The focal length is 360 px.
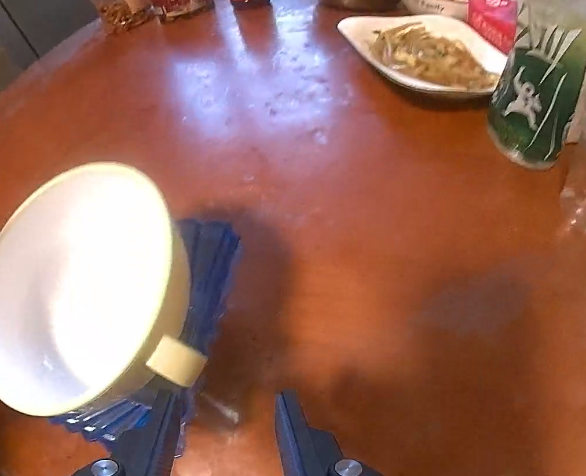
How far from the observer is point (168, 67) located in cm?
38.8

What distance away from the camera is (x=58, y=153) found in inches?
12.79

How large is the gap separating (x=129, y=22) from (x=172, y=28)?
111mm

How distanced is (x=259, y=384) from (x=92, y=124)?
1.100ft

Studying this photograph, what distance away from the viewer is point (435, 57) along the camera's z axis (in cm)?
31.1

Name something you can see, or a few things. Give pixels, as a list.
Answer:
- green bottle (538, 80)

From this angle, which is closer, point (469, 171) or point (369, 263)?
point (369, 263)

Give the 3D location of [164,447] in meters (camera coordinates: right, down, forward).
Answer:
(-0.032, 0.054, 0.077)

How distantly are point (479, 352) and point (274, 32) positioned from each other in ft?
1.362

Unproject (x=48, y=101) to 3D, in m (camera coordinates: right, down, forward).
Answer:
(-0.343, -0.226, 0.416)

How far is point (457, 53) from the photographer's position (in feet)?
1.050

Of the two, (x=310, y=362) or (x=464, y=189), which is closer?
(x=310, y=362)

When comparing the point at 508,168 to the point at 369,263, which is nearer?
the point at 369,263

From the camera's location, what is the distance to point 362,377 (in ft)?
0.571

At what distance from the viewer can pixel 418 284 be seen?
0.658 feet

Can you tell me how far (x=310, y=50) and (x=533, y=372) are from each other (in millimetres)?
365

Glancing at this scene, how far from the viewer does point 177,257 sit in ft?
0.393

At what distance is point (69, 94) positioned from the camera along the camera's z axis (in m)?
0.410
